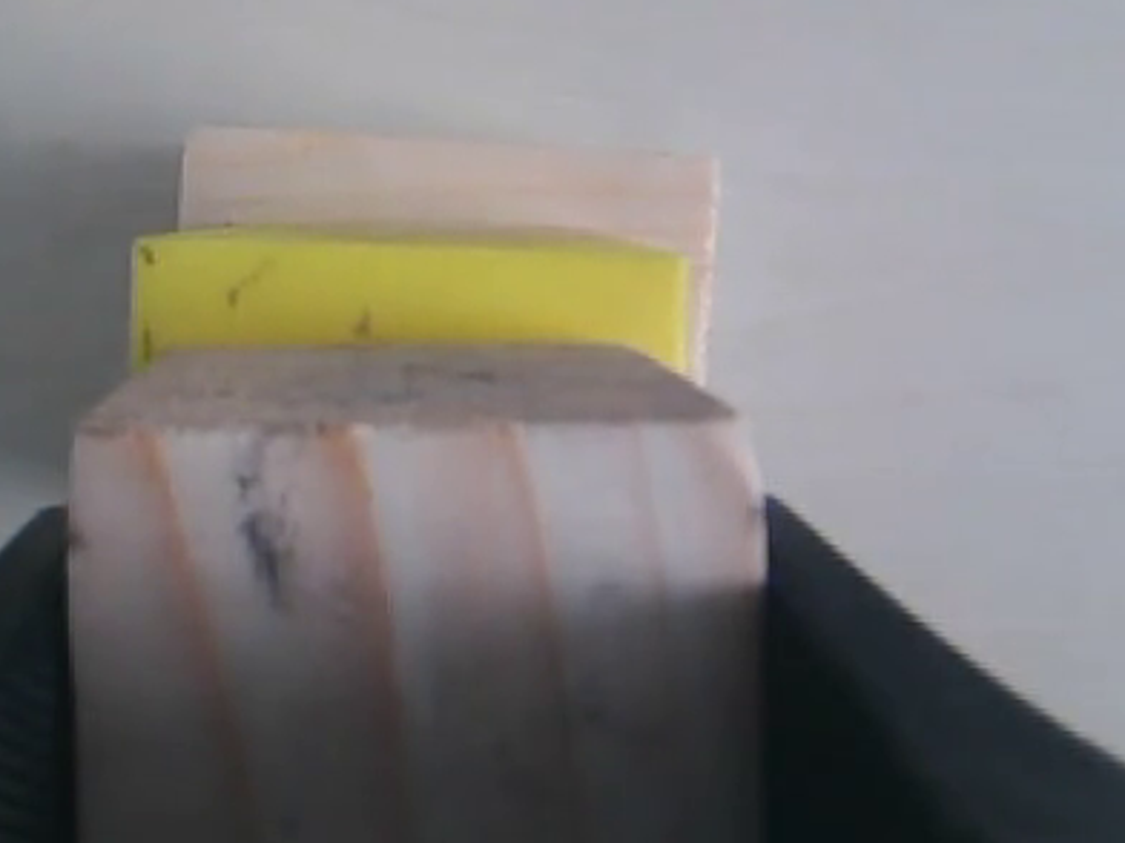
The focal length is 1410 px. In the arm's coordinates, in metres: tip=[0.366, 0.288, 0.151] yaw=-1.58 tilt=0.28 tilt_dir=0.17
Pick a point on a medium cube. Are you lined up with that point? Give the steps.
Medium cube: at (417, 672)
Spot straight below the gripper: (409, 612)
Error right in the picture ≈ 0.001 m
Error up in the picture ≈ 0.004 m
Picture right, in the arm's axes = (cos(yaw), sin(yaw)) = (cos(-1.58), sin(-1.58)) = (-0.009, -1.000)
Picture up, in the arm's axes = (-sin(yaw), cos(yaw)) = (1.000, -0.009)
Move = error right * picture right + error up * picture up = 0.001 * (-0.009, -1.000) + 0.004 * (1.000, -0.009) = (0.004, -0.001) m
Goal = tip + move = (0.366, 0.288) + (0.004, -0.001) = (0.370, 0.287) m
Distance to move = sqrt(0.004^2 + (-0.001)^2) = 0.004 m
Lined up (within 0.02 m)? 0.004 < 0.02, so yes
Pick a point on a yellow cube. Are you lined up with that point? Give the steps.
Yellow cube: at (403, 302)
Spot straight below the gripper: (409, 612)
Error right in the picture ≈ -0.002 m
Error up in the picture ≈ 0.022 m
Picture right, in the arm's axes = (cos(yaw), sin(yaw)) = (cos(-1.58), sin(-1.58)) = (-0.009, -1.000)
Picture up, in the arm's axes = (-sin(yaw), cos(yaw)) = (1.000, -0.009)
Move = error right * picture right + error up * picture up = -0.002 * (-0.009, -1.000) + 0.022 * (1.000, -0.009) = (0.022, 0.002) m
Goal = tip + move = (0.366, 0.288) + (0.022, 0.002) = (0.388, 0.290) m
Distance to move = sqrt(0.022^2 + 0.002^2) = 0.022 m
Lined up (within 0.02 m)? 0.022 >= 0.02, so no
